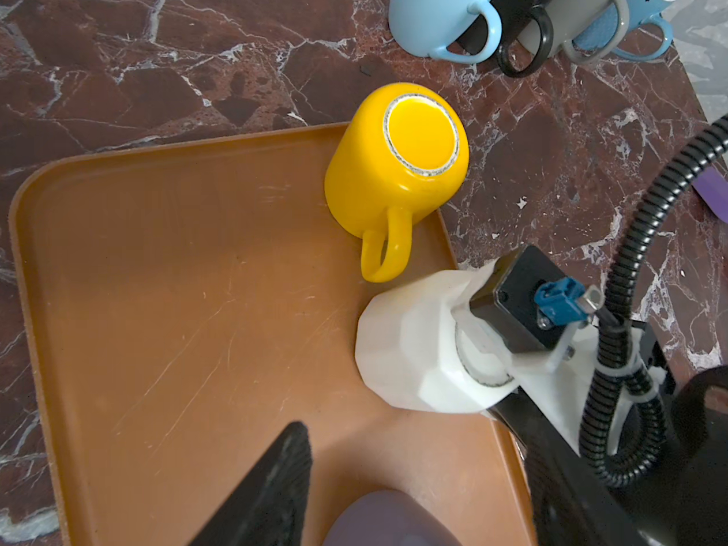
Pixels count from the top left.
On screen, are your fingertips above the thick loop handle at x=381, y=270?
No
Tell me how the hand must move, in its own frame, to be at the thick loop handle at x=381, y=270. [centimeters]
Left: 2.2 centimeters, then down: 5.1 centimeters, then forward: 15.1 centimeters
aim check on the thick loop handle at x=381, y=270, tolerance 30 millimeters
No
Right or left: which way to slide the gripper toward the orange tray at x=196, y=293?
Left
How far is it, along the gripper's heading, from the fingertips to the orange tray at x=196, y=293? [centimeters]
14.8 centimeters
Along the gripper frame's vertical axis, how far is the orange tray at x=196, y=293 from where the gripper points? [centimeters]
Down: 6.6 centimeters
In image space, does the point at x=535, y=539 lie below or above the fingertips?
Below
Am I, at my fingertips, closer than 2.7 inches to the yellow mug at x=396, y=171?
No
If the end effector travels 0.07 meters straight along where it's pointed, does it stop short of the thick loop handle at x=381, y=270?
Yes
